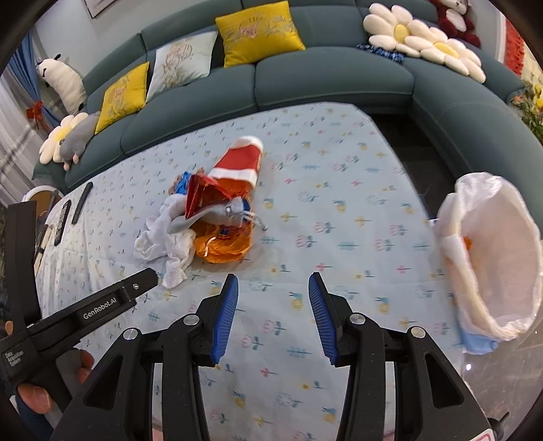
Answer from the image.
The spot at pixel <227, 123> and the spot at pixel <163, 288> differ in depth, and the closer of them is the spot at pixel <163, 288>.
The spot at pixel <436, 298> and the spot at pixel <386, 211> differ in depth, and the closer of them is the spot at pixel <436, 298>.
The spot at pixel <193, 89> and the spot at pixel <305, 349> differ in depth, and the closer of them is the spot at pixel <305, 349>.
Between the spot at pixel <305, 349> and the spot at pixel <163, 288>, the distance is 8.0 in.
